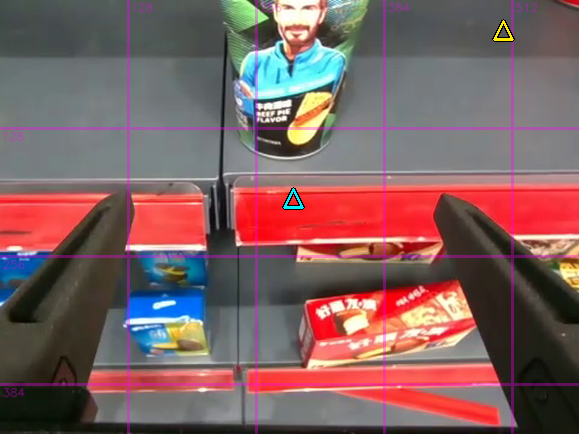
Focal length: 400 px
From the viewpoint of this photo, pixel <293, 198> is 9.8 inches away.
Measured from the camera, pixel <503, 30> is 14.1 inches away.
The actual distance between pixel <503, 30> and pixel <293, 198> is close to 10.4 inches.
